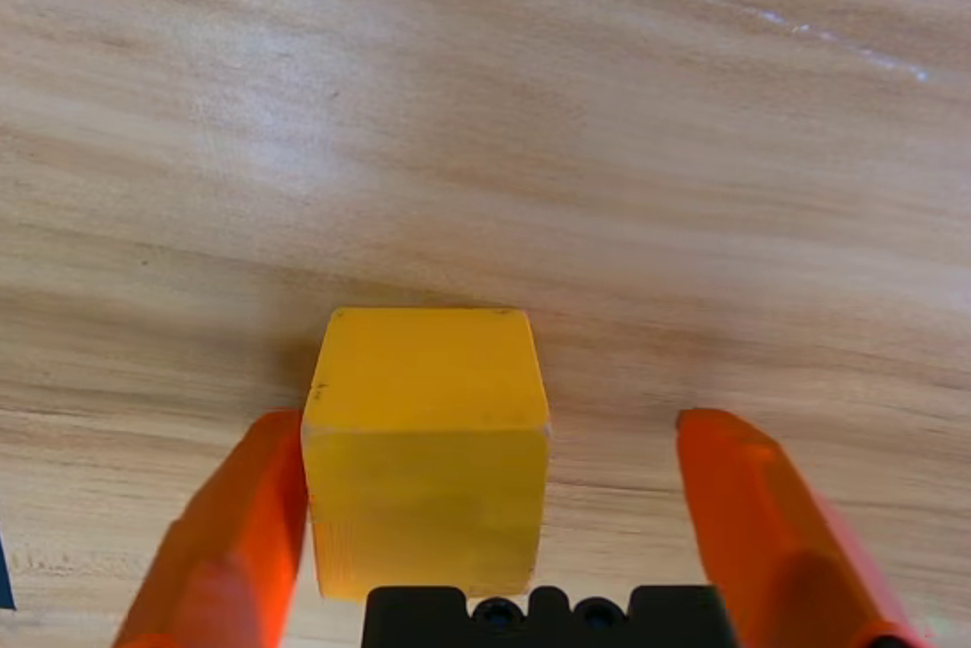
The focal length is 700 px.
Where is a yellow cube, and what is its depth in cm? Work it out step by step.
Pixel: (429, 444)
Endpoints: (303, 455), (548, 455)
Size in the image = 548 - 303 = 245 px
Real size ≈ 3.8 cm
Depth = focal length × real size / size in the image = 700 × 3.8 / 245 = 10.9 cm
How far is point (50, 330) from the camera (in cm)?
13.7
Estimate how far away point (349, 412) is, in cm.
10.9
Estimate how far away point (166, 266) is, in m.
0.131
